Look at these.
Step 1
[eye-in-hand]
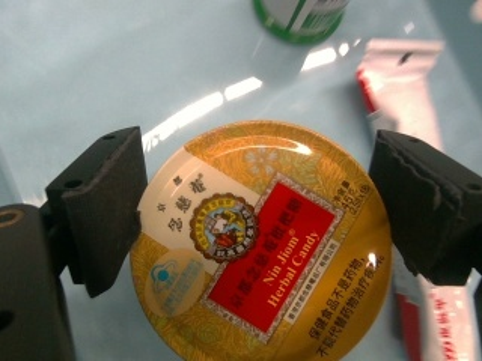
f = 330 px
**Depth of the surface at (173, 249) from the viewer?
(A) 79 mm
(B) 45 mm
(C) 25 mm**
A

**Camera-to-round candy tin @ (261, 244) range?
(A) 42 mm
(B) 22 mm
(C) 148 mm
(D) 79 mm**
D

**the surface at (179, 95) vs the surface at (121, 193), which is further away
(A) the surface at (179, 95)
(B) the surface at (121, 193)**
A

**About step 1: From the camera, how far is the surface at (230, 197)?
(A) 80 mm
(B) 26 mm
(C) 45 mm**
A

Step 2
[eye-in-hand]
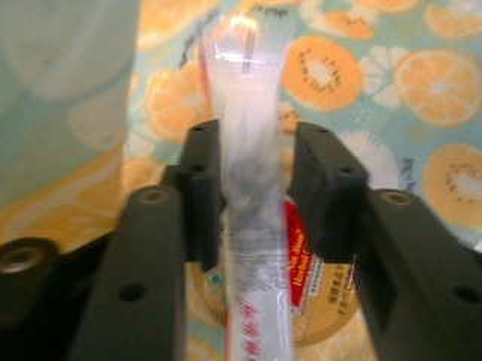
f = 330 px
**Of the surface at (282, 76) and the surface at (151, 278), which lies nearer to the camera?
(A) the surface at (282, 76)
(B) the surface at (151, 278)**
B

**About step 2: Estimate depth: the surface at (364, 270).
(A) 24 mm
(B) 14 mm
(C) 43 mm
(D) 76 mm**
D

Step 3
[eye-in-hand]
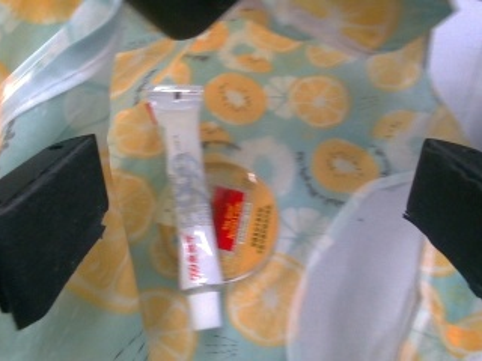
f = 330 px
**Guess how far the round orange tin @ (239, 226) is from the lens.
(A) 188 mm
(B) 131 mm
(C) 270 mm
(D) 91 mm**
A

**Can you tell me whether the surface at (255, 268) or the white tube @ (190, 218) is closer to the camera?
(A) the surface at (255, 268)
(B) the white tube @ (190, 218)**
B

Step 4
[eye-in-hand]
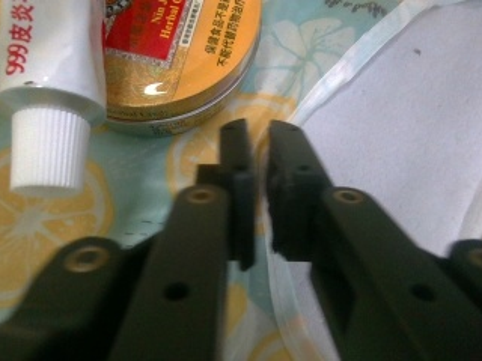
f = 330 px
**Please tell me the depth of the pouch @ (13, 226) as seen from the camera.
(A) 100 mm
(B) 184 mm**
A

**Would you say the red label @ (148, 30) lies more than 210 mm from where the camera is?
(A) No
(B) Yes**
A

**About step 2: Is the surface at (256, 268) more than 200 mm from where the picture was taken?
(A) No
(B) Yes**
A

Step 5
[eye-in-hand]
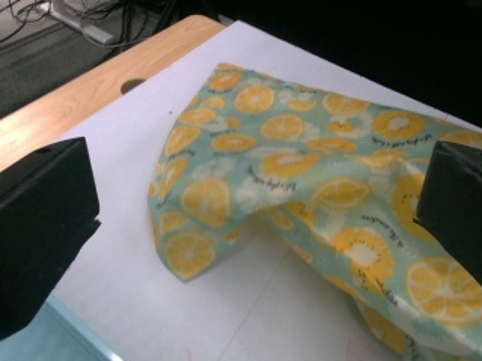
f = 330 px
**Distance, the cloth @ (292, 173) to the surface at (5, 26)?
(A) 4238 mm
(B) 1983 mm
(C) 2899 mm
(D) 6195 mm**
B

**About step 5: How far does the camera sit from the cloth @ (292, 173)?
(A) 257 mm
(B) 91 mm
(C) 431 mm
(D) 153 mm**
A

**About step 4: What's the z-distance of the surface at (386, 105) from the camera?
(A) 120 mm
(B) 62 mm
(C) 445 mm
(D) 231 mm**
A

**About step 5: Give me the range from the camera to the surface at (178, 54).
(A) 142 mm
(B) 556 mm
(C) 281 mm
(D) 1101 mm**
B

